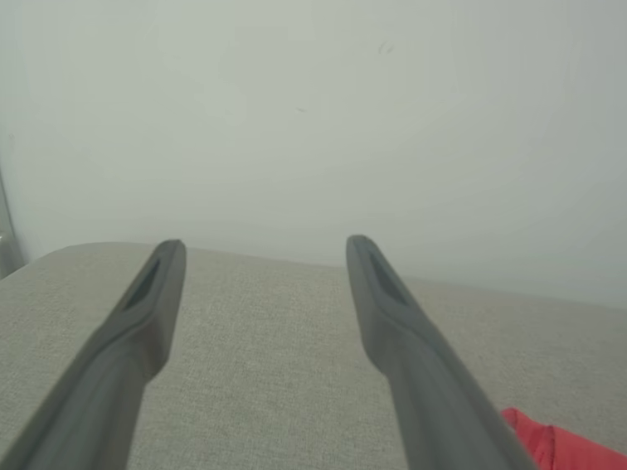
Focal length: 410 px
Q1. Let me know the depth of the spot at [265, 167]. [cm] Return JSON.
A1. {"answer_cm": 63.7}

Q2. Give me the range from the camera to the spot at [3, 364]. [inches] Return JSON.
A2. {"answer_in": 12.0}

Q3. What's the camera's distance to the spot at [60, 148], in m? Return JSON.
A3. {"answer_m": 0.671}

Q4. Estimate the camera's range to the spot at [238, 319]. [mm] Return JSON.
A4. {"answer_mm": 378}

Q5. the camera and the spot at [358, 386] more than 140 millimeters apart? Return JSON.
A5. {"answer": true}

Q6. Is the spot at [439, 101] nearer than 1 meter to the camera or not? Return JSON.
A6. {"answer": true}

